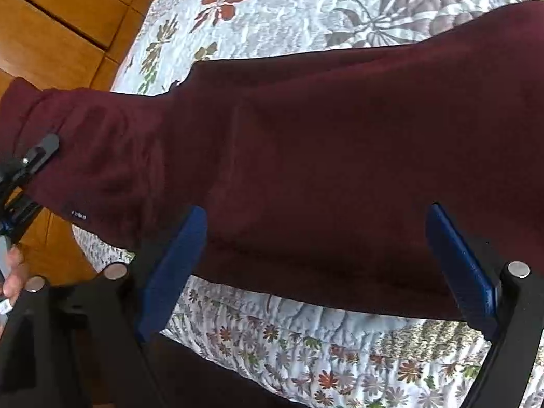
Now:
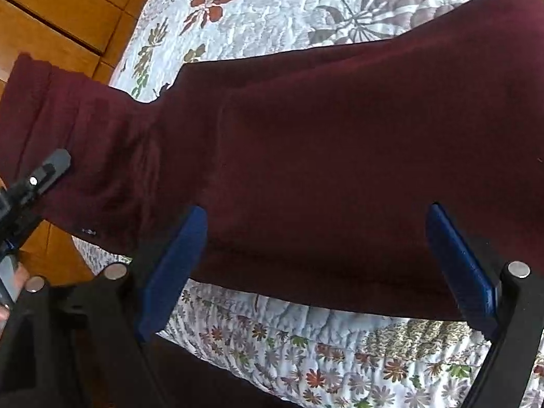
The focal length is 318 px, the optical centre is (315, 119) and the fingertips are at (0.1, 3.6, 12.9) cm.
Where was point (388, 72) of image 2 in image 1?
[407, 77]
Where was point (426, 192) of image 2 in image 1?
[436, 195]
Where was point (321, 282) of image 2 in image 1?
[324, 282]
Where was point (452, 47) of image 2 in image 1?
[471, 55]
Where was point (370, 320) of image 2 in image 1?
[384, 321]
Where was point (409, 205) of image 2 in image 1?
[418, 207]
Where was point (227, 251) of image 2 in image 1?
[231, 250]
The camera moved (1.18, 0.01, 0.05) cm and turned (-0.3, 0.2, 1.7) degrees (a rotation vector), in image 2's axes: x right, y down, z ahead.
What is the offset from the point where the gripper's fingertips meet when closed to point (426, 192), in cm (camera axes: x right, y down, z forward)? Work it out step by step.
Same point in image 1: (436, 195)
Lens distortion: too large to triangulate
Depth: about 13.7 cm
Right of the camera: about 5.1 cm
Down from the camera: about 3.4 cm
From the fingertips = (right, down, depth) - fingertips = (5.1, 3.4, 13.7) - (0.1, 3.6, 12.9) = (5.0, -0.2, 0.8) cm
Is that point where the fingertips would close? maybe
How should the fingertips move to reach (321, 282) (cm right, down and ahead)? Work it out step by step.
Same point in image 1: (324, 282)
Lens distortion: too large to triangulate
Depth: about 15.7 cm
Right of the camera: about 0.3 cm
Down from the camera: about 8.9 cm
From the fingertips = (right, down, depth) - fingertips = (0.3, 8.9, 15.7) - (0.1, 3.6, 12.9) = (0.2, 5.3, 2.8) cm
Is that point where the fingertips would close? no
